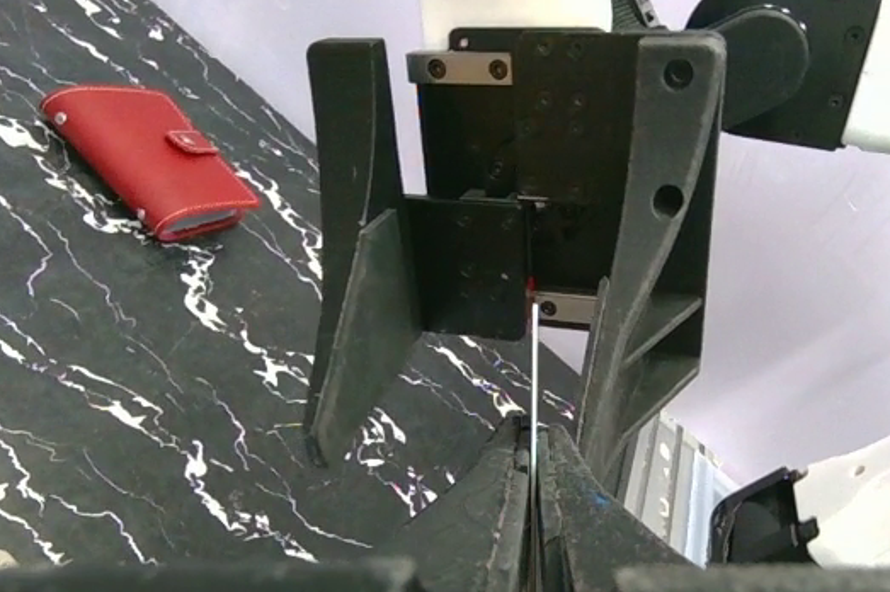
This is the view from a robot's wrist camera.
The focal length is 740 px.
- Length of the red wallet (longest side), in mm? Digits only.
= 112
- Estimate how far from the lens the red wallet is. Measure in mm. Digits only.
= 425
